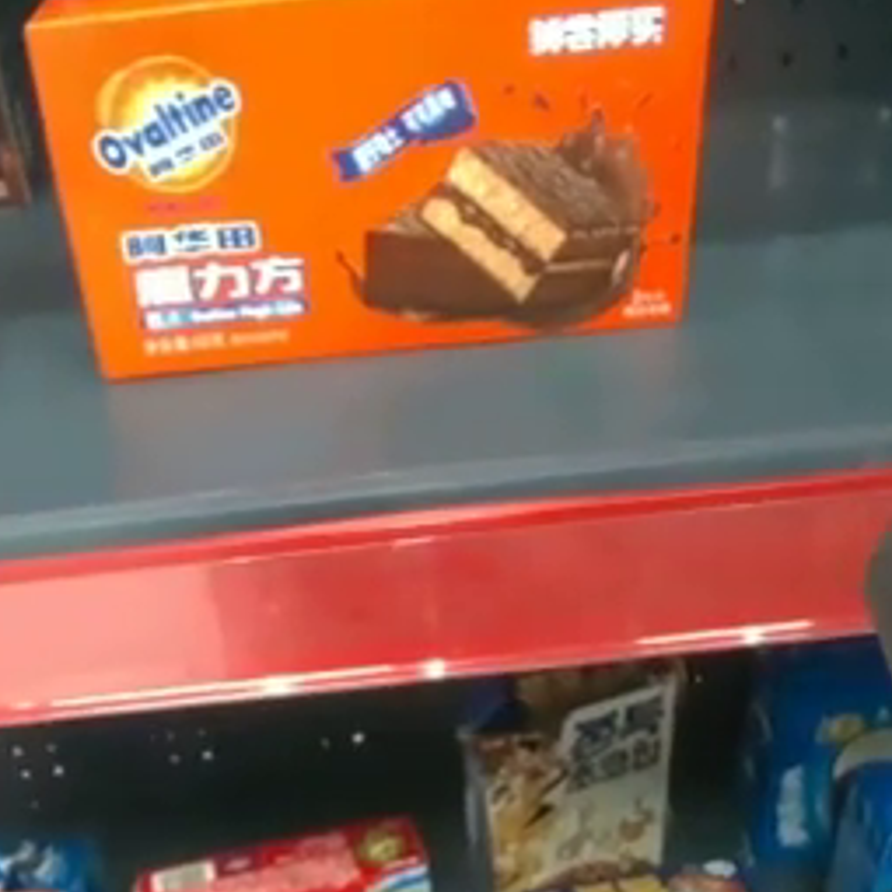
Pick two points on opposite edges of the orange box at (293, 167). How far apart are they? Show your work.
Real size ~ 17.4 cm
Edge pixels: (59, 187), (700, 134)
Size in the image = sqrt((700 - 59)**2 + (187 - 134)**2) = 643 px
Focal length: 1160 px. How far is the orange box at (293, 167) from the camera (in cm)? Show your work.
Distance = focal length * real size / size in the image = 1160 * 17.4 / 643 = 31.4 cm
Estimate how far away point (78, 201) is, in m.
0.313
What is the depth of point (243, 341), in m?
0.342
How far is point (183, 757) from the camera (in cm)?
72.1
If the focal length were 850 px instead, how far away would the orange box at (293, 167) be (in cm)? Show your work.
Distance = focal length * real size / size in the image = 850 * 17.4 / 643 = 23.0 cm
